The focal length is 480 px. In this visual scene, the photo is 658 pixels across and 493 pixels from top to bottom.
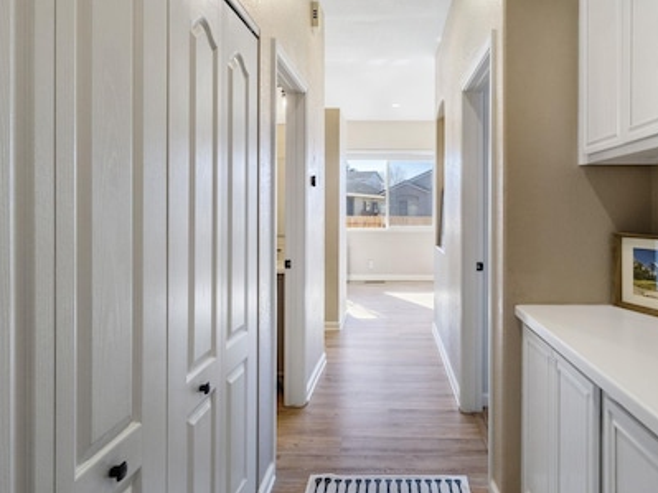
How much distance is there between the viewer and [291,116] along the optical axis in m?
3.06

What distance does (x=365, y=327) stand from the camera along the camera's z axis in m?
5.20

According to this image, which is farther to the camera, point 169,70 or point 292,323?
point 292,323

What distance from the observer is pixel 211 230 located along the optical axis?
1617 millimetres

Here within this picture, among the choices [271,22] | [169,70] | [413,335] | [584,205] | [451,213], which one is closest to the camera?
[169,70]

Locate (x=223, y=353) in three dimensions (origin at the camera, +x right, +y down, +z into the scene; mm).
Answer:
(-351, 363, 1759)

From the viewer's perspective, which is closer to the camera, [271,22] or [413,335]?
[271,22]

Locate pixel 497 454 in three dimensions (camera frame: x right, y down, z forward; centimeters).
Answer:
(73, 89, 207)

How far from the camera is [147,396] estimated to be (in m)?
1.23

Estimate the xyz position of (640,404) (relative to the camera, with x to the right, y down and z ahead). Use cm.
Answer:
(68, 34, 99)

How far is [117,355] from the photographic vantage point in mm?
1093

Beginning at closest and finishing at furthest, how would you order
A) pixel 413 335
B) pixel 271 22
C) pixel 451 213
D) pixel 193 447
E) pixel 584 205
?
pixel 193 447 < pixel 584 205 < pixel 271 22 < pixel 451 213 < pixel 413 335

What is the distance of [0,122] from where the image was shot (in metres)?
0.75

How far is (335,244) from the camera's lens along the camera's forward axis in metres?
5.01

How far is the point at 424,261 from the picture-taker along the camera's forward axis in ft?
28.3

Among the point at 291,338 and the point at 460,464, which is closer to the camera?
the point at 460,464

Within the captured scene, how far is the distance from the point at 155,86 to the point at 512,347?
159 cm

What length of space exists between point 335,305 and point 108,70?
4.20 metres

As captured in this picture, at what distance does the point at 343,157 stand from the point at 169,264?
4.20 m

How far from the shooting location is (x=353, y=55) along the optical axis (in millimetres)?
4641

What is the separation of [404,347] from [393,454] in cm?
192

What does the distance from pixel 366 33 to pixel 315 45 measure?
0.90 metres

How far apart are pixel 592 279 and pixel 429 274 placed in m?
6.87
